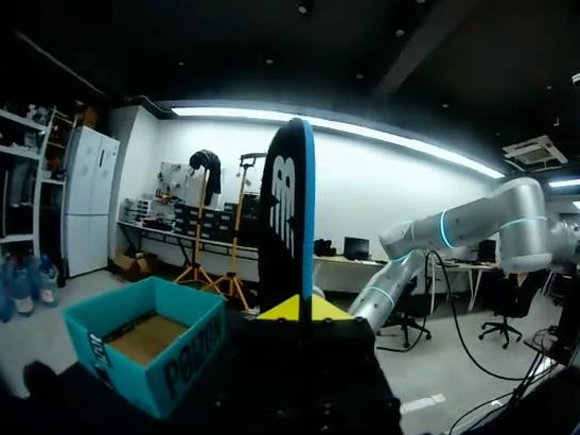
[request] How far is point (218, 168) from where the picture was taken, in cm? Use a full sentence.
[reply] Point (218, 168) has a depth from the camera of 250.4 centimetres.
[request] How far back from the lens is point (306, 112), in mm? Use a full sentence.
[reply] The camera sees point (306, 112) at a depth of 2732 millimetres.
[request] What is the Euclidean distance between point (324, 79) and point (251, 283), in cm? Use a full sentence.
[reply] Between point (324, 79) and point (251, 283), the distance is 313.2 centimetres.
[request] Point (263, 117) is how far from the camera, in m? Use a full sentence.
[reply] In camera coordinates, point (263, 117) has a depth of 2.793 metres.
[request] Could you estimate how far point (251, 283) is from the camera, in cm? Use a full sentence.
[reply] Looking through the camera, point (251, 283) is about 310.2 centimetres away.
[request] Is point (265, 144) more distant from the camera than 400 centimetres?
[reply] No.
